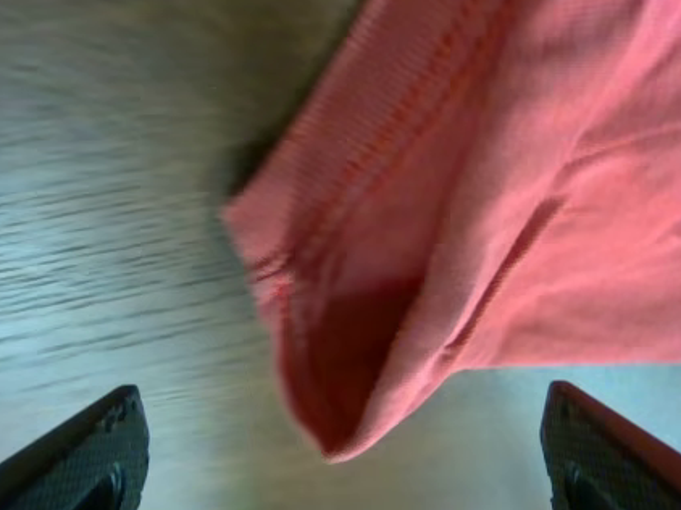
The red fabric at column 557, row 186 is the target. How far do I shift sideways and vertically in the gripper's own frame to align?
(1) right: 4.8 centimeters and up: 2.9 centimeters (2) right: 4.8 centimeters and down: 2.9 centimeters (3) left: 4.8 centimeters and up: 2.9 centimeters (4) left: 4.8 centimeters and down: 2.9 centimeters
(1)
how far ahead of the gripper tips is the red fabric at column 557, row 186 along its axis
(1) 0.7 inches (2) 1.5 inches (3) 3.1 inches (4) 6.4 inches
(2)
